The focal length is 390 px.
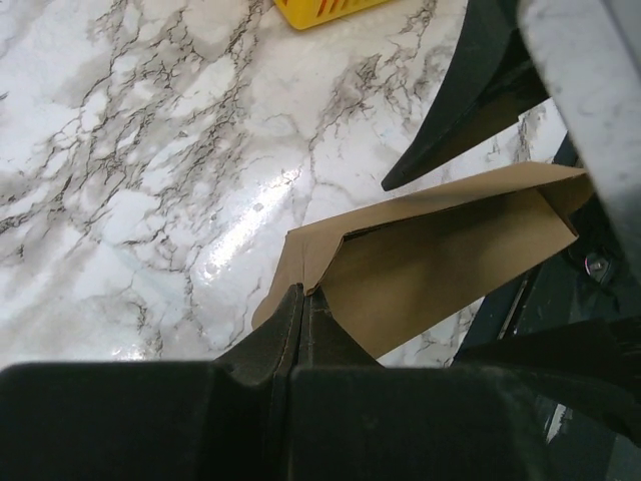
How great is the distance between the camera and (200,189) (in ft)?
0.951

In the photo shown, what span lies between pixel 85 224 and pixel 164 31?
0.174 meters

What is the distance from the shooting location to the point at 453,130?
0.451 ft

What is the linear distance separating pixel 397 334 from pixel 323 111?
0.227m

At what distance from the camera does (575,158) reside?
0.421 m

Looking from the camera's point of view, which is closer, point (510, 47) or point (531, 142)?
point (510, 47)

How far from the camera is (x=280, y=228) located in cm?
30.0

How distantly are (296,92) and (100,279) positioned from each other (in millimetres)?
215

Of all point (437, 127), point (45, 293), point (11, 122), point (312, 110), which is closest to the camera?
point (437, 127)

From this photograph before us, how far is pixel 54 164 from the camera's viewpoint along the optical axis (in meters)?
0.265

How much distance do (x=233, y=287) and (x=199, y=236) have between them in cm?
4.4

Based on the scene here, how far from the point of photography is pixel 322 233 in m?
0.154

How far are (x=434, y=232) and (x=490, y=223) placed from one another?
0.131 ft

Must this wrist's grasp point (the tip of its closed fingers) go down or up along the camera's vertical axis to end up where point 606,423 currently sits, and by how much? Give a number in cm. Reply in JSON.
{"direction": "down", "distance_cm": 3.5}

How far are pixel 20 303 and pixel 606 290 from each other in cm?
47.6

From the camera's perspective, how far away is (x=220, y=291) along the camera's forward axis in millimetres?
274

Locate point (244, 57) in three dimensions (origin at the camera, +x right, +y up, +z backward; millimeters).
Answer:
(-67, 161, -334)

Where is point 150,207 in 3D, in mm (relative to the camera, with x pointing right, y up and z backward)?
(-122, 26, -276)

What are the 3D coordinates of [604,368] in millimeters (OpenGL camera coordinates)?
(87, -38, -120)

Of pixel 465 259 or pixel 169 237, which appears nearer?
pixel 465 259

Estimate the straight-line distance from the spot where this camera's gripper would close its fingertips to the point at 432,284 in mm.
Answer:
74

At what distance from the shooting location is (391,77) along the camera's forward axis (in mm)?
376

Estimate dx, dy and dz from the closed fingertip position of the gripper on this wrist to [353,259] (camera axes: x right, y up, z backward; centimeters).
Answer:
(2.0, 1.3, -2.7)

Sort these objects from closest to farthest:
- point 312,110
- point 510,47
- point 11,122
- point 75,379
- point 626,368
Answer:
point 75,379 < point 510,47 < point 626,368 < point 11,122 < point 312,110

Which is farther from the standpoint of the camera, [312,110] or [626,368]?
[312,110]

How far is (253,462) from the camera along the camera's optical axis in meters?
0.057

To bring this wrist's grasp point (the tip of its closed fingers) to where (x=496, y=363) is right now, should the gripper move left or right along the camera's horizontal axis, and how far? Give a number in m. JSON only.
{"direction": "right", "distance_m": 0.076}
